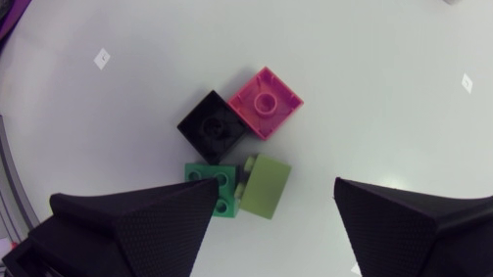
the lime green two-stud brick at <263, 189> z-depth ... 11 centimeters
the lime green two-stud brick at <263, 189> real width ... 2 centimeters
